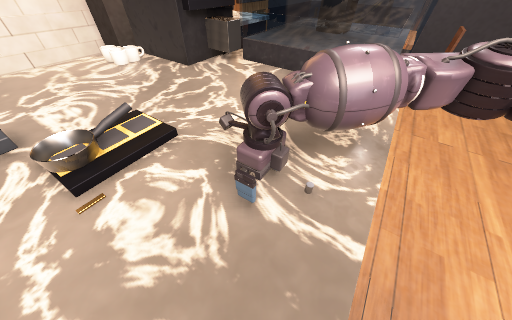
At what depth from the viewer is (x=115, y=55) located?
926mm

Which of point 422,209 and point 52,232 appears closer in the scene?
point 52,232

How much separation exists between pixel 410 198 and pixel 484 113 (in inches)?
66.93

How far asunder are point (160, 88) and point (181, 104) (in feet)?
0.566

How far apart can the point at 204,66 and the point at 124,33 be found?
1780mm

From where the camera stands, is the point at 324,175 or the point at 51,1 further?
the point at 51,1

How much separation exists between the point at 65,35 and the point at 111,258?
268.8cm

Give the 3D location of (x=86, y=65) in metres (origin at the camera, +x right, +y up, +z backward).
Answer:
(-0.812, 0.453, -0.952)

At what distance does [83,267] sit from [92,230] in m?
0.064

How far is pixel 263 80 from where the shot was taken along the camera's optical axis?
0.905 feet

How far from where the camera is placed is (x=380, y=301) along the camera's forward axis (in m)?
1.125

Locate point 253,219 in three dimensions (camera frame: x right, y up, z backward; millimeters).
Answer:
(-5, -112, -373)

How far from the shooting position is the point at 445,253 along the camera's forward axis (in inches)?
52.43

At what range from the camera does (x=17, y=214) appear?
0.370m

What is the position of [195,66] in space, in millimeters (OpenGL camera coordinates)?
(-297, 460, -977)

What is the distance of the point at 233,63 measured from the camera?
1023 millimetres

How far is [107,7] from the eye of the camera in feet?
6.159

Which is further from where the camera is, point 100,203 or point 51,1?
point 51,1

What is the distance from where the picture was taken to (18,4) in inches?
64.94

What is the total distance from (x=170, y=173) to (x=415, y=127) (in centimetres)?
298.8

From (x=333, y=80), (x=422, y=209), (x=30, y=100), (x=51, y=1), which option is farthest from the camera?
(x=51, y=1)

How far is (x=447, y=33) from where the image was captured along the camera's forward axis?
3.680 m

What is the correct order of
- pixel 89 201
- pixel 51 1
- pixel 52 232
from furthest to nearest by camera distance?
pixel 51 1
pixel 89 201
pixel 52 232
